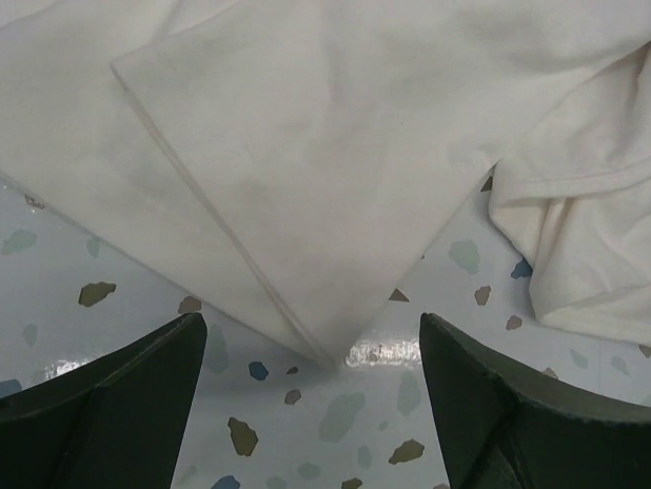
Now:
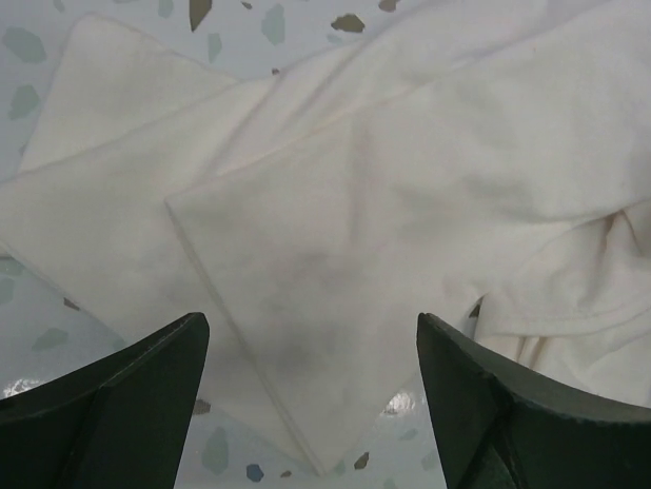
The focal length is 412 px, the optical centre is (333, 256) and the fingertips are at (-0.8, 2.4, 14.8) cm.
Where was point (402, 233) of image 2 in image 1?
[394, 93]
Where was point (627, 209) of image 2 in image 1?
out of view
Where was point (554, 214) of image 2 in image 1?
[572, 53]
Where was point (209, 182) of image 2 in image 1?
[160, 42]
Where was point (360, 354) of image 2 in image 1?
[361, 237]
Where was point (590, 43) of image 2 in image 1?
out of view
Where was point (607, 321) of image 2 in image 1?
[642, 173]
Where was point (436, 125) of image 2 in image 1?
out of view
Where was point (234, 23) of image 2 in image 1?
out of view
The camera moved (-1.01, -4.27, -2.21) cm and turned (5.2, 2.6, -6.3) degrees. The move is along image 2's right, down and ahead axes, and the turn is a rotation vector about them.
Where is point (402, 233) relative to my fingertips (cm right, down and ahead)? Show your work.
In image 1: (394, 93)
Lens distortion: small
With the camera's turn undone = (394, 93) rotated by (-5.2, -2.6, 6.3) degrees = (388, 142)
Shift in y = 142 - 233 = -91 px
Pixels from centre = 142 - 256 = -114 px
Depth = (focal length * move down - pixels from centre * move ahead) / shift = (412 * (-4.27) - (-114) * (-2.21)) / (-91) = (-1759.24 - 251.94) / (-91) = -2011.18 / (-91) = 22.1 cm
Right of the camera = (x - centre x) * depth / focal length = (402 - 333) * 22.1 / 412 = 3.7 cm
Down from the camera = (y - centre y) * depth / focal length = (233 - 256) * 22.1 / 412 = -1.2 cm
Offset = (right, down, depth) - fingertips = (3.7, -1.2, 22.1) - (-0.8, 2.4, 14.8) = (4.5, -3.6, 7.3) cm
Is that point where the fingertips would close? no
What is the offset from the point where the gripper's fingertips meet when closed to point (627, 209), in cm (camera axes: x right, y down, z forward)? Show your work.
In image 1: out of view, so can't triangulate
Depth ~ 23.1 cm
Right of the camera ~ 16.7 cm
Down from the camera ~ -2.7 cm
Offset = (right, down, depth) - fingertips = (16.7, -2.7, 23.1) - (-0.8, 2.4, 14.8) = (17.5, -5.1, 8.3) cm
Is that point where the fingertips would close? no
